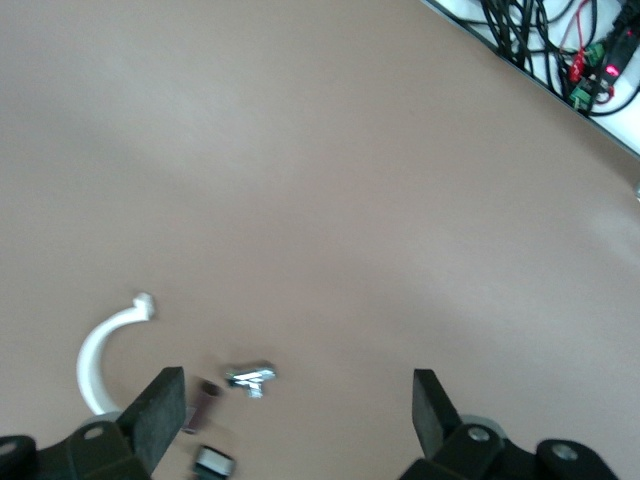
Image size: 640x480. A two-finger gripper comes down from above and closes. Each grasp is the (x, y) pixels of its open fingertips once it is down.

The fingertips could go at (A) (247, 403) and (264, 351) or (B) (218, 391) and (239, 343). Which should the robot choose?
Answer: A

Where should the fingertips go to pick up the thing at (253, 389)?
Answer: [[243, 397], [258, 355]]

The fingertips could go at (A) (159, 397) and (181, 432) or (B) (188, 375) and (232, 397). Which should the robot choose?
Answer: B

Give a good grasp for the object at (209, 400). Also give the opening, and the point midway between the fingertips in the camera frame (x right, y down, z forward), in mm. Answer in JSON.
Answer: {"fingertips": [[186, 396], [216, 411]], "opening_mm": 44, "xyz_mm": [-159, 209, 504]}

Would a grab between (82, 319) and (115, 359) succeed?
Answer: Yes

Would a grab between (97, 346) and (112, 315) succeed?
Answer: No

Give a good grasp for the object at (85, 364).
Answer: [[83, 336], [110, 347]]

